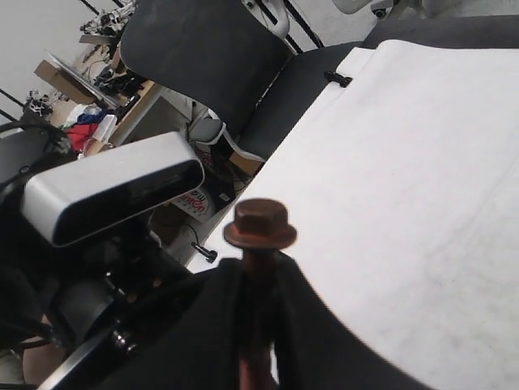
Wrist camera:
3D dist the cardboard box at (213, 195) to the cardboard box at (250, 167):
0.254 metres
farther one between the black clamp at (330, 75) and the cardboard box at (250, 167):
The cardboard box
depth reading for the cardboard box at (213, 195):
2.112 metres
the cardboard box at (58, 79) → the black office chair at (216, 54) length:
0.948 metres
